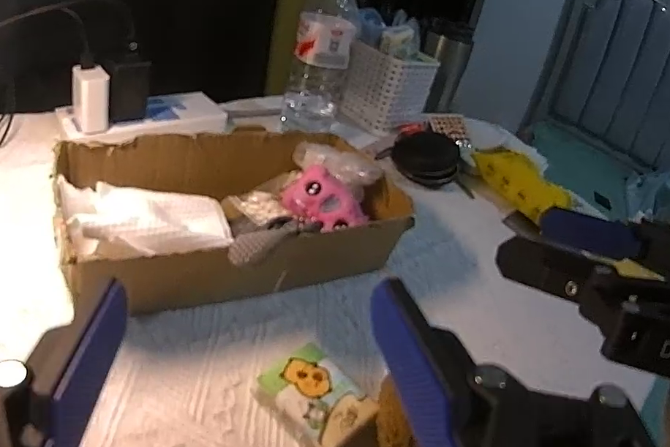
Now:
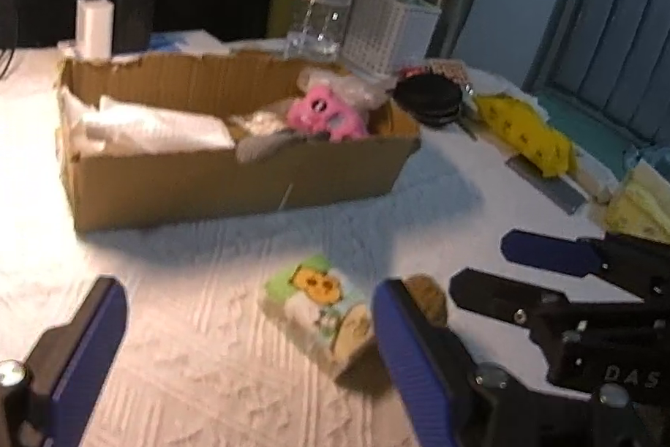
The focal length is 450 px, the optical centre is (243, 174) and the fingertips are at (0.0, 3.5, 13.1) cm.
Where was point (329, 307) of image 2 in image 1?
[317, 400]
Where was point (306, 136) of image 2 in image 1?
[300, 228]
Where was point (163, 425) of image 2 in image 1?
out of view
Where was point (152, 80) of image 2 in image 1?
[147, 161]
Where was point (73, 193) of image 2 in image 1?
[72, 286]
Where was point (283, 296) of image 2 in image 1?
[274, 389]
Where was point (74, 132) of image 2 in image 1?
[70, 226]
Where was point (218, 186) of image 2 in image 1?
[213, 280]
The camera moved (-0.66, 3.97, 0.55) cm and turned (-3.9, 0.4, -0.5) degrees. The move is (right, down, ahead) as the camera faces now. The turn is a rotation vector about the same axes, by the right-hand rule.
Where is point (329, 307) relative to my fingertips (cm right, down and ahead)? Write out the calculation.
Same point in image 1: (317, 400)
Lens distortion: too large to triangulate
Depth by eye ≈ 22.7 cm
Right of the camera ≈ 4.5 cm
Down from the camera ≈ 7.0 cm
Offset = (right, down, depth) − fingertips = (4.5, 7.0, 22.7) − (0.0, 3.5, 13.1) = (4.5, 3.5, 9.6) cm
Between the fingers? no
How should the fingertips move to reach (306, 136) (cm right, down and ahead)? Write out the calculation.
Same point in image 1: (300, 228)
Lens distortion: small
Corrected for the turn = (300, 228) rotated by (3.9, -0.4, 0.5) degrees = (296, 198)
Disparity in y = 198 − 136 = 62 px
Pixels from centre = 198 − 174 = 24 px
Depth = (focal length × move down − pixels from centre × move ahead) / disparity = (450 × 3.97 − 24 × 0.55) / 62 = (1786.5 − 13.2) / 62 = 1773.3 / 62 = 28.6 cm
Right of the camera = (x − centre x) × depth / focal length = (306 − 243) × 28.6 / 450 = 4.0 cm
Down from the camera = (y − centre y) × depth / focal length = (136 − 174) × 28.6 / 450 = -2.4 cm
Offset = (right, down, depth) − fingertips = (4.0, -2.4, 28.6) − (0.0, 3.5, 13.1) = (4.0, -5.9, 15.5) cm
Between the fingers? no
